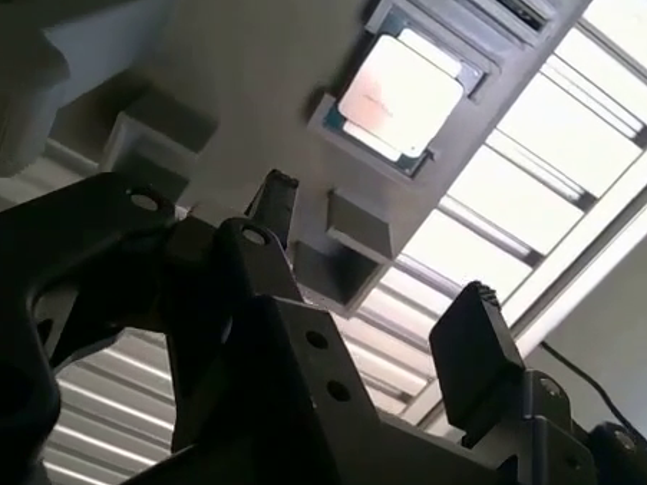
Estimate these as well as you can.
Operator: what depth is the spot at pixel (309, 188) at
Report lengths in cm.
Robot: Somewhere near 27.6 cm.
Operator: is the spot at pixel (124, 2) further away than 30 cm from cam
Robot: No.
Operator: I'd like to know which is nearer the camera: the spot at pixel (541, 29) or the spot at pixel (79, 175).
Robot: It's the spot at pixel (541, 29).
